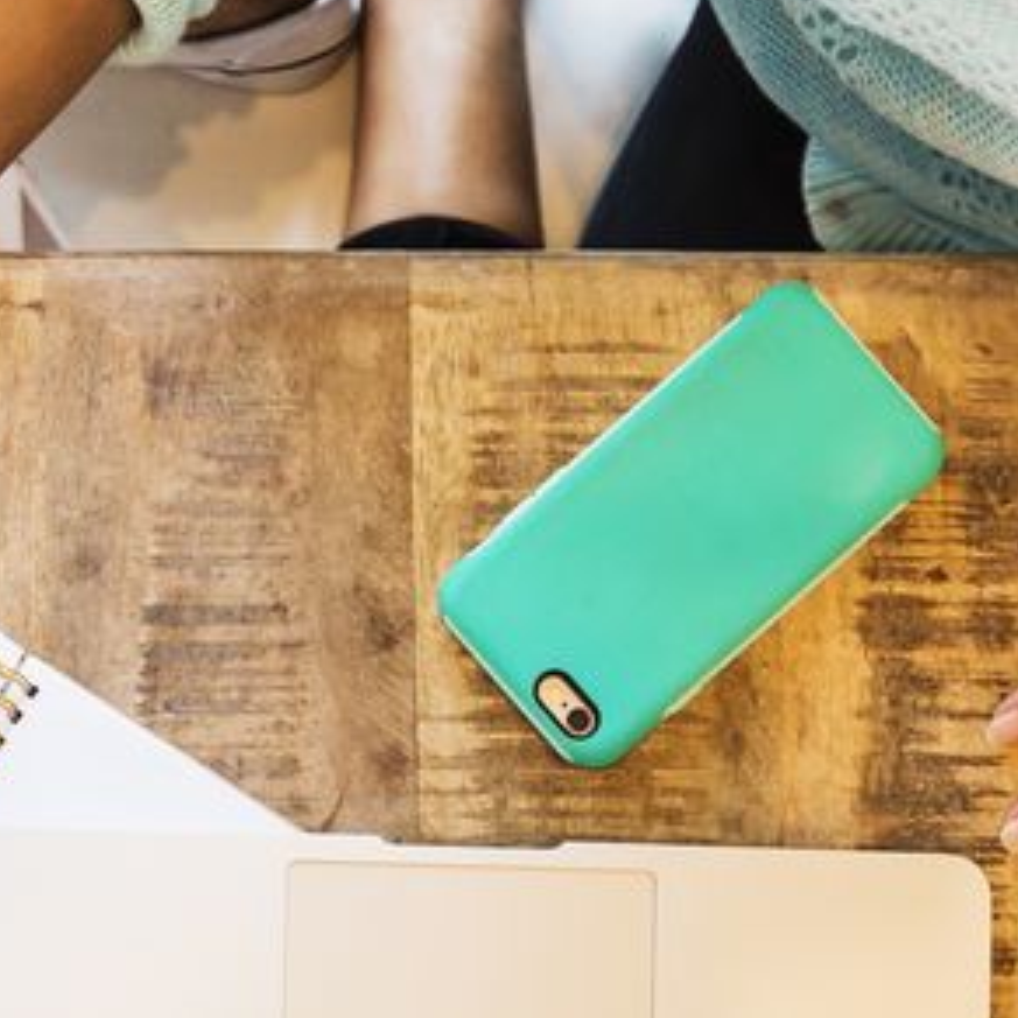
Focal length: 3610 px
> the depth at the mint green phone @ (x=690, y=526)? Reply in plain English.
The depth is 101.4 cm.
> Please report the distance between the lens and pixel (x=232, y=110). Reply in plain English.
Somewhere near 116.3 cm.
> Is pixel (x=379, y=162) more than 70 cm from where the picture was taken? Write 1 for yes and 0 for no.
1
